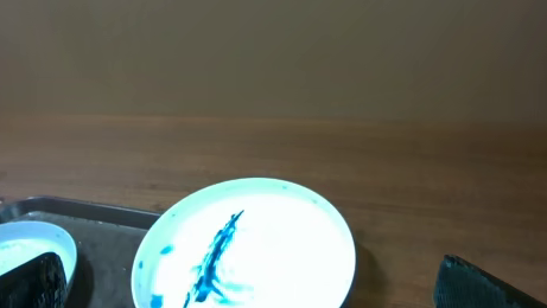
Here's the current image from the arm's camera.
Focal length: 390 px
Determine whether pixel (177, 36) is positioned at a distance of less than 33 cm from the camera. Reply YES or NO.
NO.
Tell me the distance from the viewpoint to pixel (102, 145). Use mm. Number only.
602
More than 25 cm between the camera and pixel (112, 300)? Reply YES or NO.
YES.
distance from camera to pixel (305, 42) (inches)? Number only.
23
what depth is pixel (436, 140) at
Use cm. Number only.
55
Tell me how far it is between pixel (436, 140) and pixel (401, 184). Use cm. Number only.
13
